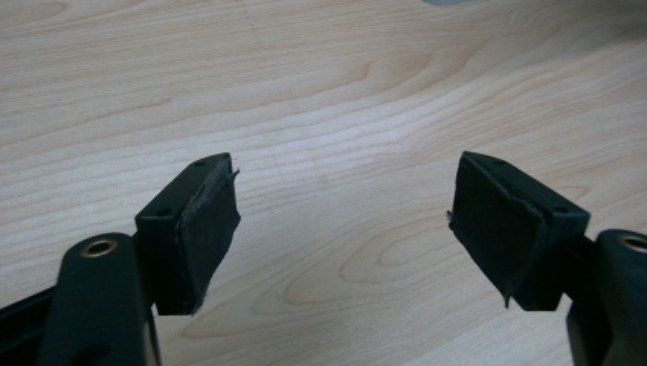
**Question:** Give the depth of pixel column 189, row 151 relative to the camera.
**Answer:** ~18.2 cm

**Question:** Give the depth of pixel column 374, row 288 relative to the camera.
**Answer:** ~16.4 cm

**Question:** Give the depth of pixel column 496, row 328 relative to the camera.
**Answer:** ~16.4 cm

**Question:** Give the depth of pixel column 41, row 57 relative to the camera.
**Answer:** ~19.4 cm

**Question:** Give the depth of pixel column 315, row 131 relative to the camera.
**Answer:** ~20.0 cm

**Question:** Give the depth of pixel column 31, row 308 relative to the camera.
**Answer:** ~6.3 cm

